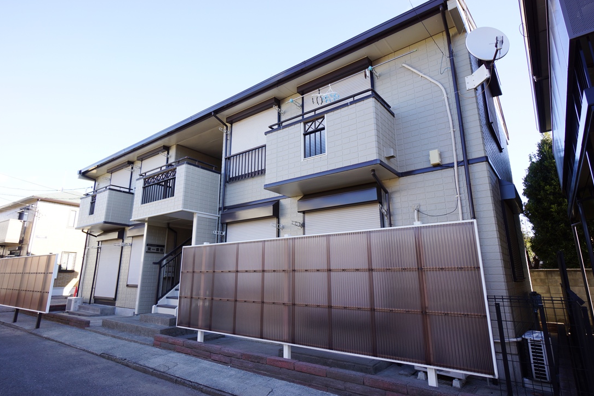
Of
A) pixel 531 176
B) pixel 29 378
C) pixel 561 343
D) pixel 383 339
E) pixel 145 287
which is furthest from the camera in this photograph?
pixel 531 176

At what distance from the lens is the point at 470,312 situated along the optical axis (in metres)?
3.85

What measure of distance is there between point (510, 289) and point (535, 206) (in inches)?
314

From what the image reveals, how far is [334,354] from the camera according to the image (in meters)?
5.40

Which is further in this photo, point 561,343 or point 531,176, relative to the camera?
point 531,176

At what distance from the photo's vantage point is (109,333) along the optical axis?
8.19 m

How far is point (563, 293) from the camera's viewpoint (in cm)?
787

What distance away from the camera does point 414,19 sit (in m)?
6.70

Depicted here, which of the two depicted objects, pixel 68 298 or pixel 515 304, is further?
pixel 68 298

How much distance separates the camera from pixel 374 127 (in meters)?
6.23

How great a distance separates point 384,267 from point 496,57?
4.36 meters

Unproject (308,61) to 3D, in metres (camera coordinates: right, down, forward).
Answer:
(0.27, -3.48, 8.11)

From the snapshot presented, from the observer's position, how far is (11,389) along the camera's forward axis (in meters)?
4.83

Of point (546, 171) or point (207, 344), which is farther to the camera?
point (546, 171)

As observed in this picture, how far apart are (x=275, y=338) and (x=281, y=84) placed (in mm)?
6442

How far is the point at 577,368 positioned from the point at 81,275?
1638cm

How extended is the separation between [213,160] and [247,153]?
4.85 meters

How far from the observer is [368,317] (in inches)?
179

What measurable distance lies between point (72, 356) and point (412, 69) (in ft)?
31.2

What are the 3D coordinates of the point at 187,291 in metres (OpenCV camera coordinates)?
(-2.43, 2.06, 7.08)

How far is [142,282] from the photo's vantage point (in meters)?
10.5

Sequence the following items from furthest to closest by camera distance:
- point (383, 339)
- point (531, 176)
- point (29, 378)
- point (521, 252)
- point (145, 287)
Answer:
1. point (531, 176)
2. point (145, 287)
3. point (521, 252)
4. point (29, 378)
5. point (383, 339)

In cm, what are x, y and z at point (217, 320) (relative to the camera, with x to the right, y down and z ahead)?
(-158, 242, 635)
